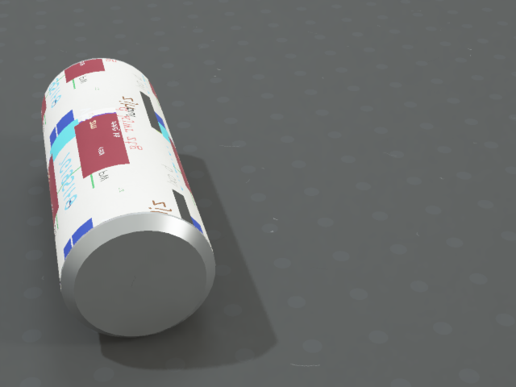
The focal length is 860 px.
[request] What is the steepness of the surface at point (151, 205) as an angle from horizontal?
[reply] 13 degrees
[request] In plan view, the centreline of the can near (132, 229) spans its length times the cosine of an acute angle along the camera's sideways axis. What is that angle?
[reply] 75 degrees
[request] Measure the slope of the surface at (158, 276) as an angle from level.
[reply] 90 degrees
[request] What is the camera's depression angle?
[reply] 33 degrees
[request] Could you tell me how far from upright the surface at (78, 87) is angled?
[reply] 70 degrees
